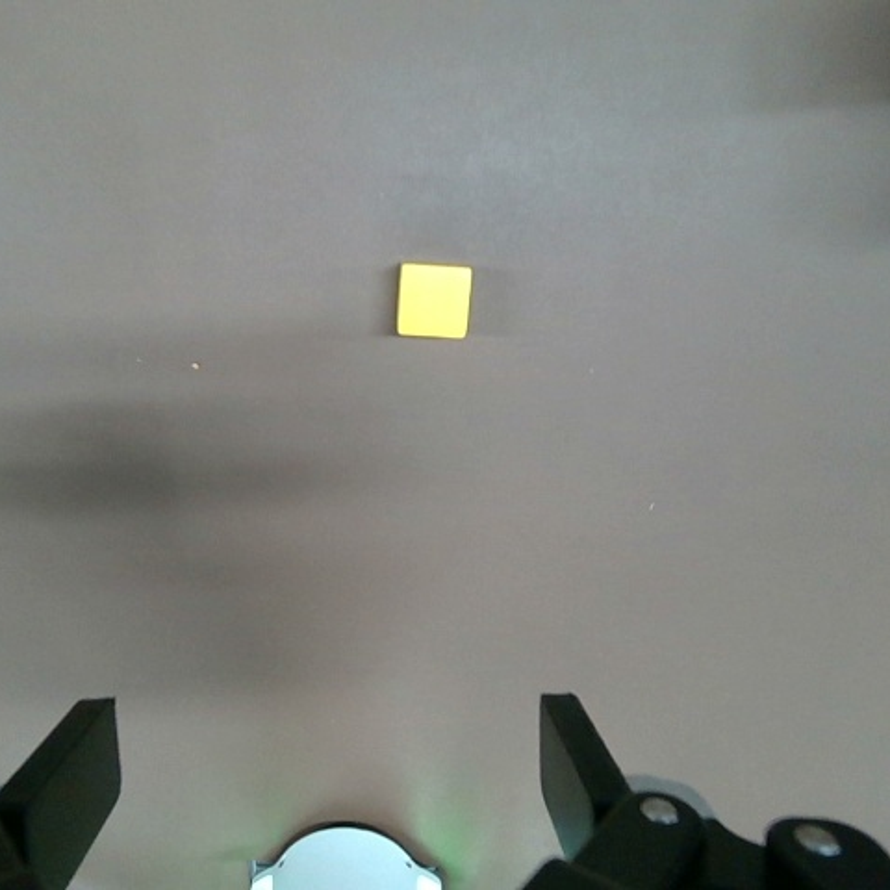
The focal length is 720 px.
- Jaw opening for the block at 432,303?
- 0.054 m
